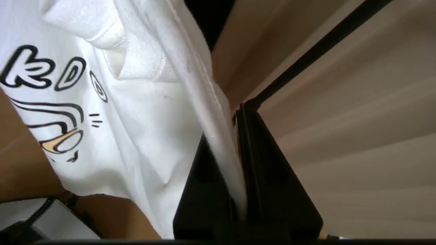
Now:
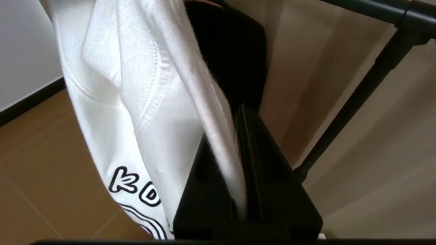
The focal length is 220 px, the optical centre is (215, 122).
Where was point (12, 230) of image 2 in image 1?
out of view
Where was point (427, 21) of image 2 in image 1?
out of view
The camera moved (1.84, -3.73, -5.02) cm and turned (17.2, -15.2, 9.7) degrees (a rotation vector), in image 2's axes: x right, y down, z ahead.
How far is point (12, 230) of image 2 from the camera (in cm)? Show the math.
Match in image 1: out of view, so can't triangulate
Depth ≈ 106.4 cm
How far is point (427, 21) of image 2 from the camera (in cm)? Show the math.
Match in image 1: out of view, so can't triangulate
Depth ≈ 20.6 cm
